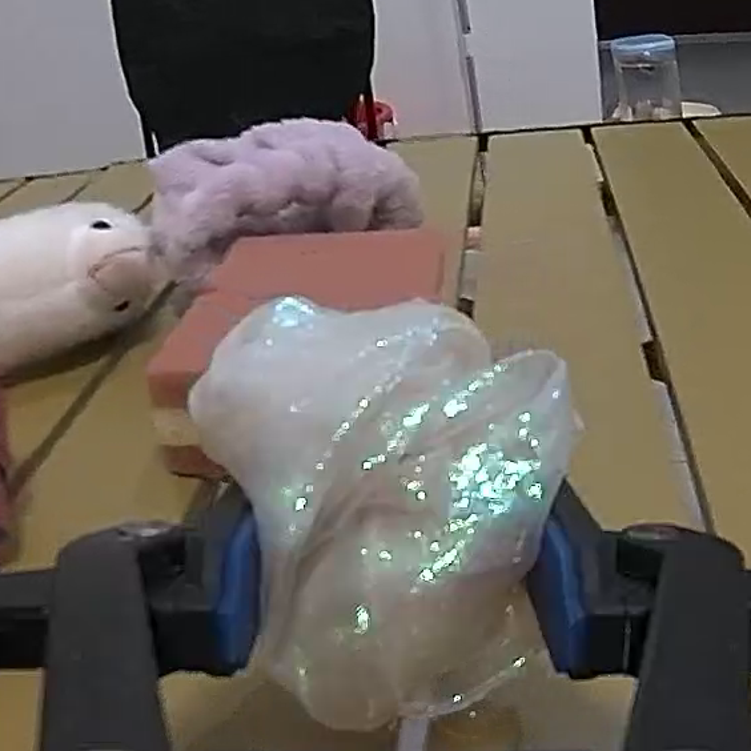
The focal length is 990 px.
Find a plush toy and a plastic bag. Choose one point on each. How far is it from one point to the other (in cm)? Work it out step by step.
Plush toy: at (24, 288), depth ~ 30.7 cm
Plastic bag: at (401, 468), depth ~ 11.9 cm
Difference across the image ~ 12.4 cm
Depth difference = 30.7 - 11.9 = 18.8 cm
Total distance = sqrt(difference across the image**2 + depth difference**2) = sqrt(12.4**2 + 18.8**2) = 22.5 cm
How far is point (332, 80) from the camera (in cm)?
128.0
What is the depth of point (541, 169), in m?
0.494
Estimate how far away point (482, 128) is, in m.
1.757
